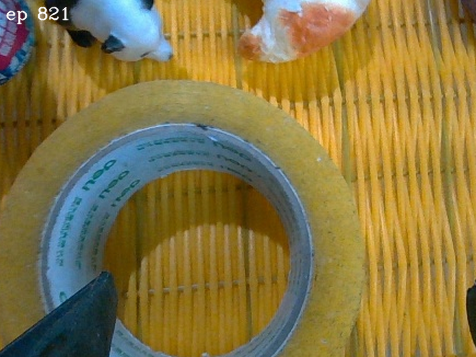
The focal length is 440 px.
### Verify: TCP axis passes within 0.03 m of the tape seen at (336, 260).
Yep

